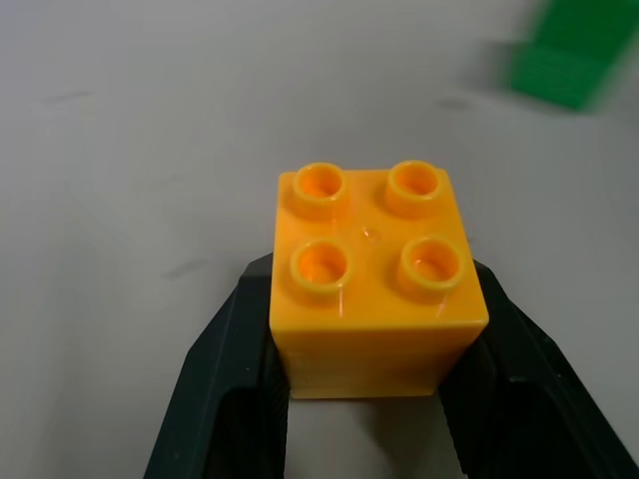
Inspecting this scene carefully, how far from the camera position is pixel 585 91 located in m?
0.142

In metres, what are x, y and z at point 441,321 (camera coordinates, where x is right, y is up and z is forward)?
(0.019, -0.013, 0.061)

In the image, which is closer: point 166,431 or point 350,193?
point 166,431

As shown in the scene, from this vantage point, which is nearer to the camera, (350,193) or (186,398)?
(186,398)

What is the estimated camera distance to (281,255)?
0.069m

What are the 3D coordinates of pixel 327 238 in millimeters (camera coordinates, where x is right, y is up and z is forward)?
(1, 1, 66)

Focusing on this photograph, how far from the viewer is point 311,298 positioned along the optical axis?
2.43 inches

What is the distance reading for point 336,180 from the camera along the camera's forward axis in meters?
0.077

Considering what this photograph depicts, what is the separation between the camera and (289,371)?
0.073m

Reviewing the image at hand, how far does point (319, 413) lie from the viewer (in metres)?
0.081

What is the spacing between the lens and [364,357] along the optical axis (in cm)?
6.9

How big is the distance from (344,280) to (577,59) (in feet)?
0.440

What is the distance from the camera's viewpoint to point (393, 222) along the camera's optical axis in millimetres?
73

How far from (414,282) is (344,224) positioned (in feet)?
0.060

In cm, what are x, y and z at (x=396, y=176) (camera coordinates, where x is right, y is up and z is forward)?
(1.5, 1.3, 7.6)

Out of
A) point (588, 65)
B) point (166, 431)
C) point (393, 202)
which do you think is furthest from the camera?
point (588, 65)

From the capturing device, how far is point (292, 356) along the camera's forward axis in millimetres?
68

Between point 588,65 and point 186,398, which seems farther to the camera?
point 588,65

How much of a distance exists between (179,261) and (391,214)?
6.0 centimetres

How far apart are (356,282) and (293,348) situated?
0.015 meters

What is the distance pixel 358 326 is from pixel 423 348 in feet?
0.045

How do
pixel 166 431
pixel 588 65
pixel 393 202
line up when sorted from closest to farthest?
pixel 166 431
pixel 393 202
pixel 588 65
